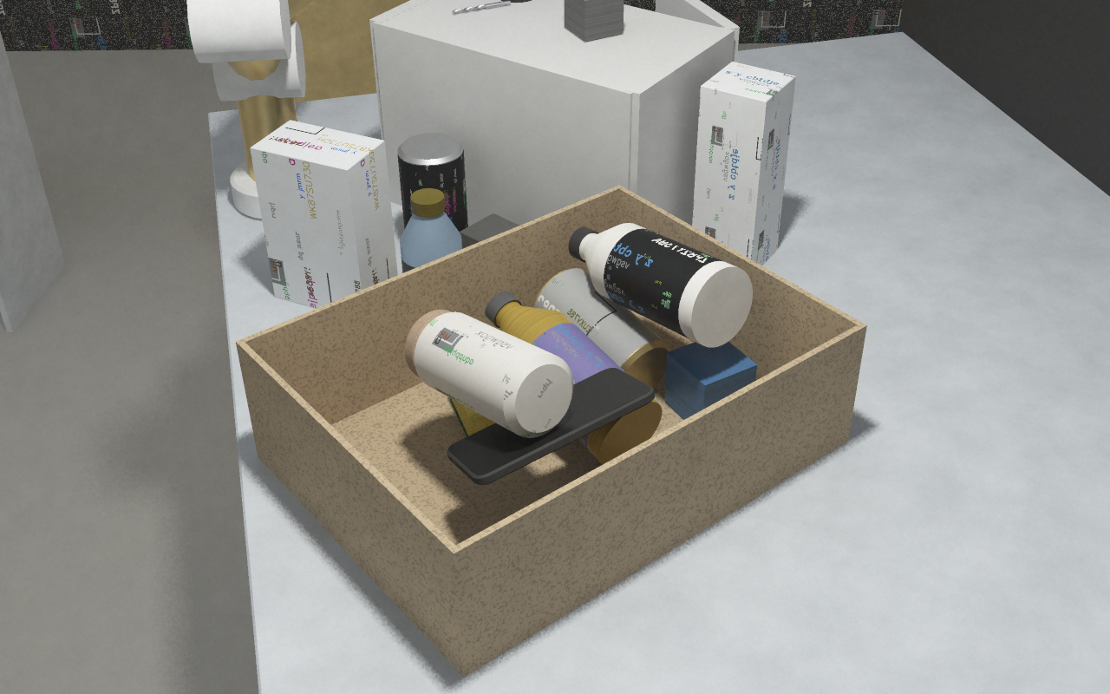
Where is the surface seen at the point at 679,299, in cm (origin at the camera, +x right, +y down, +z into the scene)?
(9.9, -3.8, 101.5)

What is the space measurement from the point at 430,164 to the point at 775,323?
0.380 metres

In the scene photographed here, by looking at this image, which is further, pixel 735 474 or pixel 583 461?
pixel 583 461

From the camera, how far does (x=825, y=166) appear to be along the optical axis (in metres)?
1.480

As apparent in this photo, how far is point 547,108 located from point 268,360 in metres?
0.383

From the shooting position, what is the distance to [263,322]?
1.233 meters

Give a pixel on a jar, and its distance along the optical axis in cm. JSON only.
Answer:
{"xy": [490, 371], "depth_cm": 91.3}

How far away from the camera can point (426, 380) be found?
987mm

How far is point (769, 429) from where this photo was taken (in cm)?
98.8

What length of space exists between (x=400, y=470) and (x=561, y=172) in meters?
0.365

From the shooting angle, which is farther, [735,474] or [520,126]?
[520,126]

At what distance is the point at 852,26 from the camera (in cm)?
412.7

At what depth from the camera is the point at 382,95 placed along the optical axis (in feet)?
4.412

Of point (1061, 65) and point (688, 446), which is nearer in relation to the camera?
point (688, 446)

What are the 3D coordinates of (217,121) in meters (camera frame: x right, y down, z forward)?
(-0.423, -0.282, 1.591)

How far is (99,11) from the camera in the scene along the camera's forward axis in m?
4.093

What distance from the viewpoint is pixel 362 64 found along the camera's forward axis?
8.395 ft

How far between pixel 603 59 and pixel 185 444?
5.285 feet
